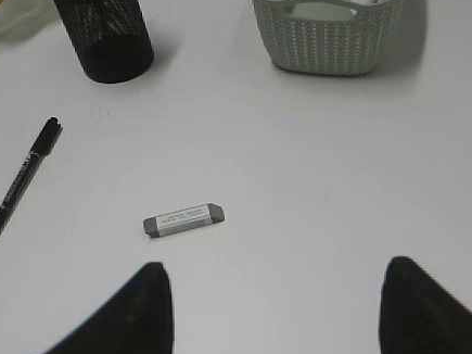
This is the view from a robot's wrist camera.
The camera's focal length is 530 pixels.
What is the Euclidean distance from the gripper fingertips to the eraser seen at <205, 215>? Roughly is fine. Tell me briefly.
The eraser seen at <205, 215> is 0.32 m away.
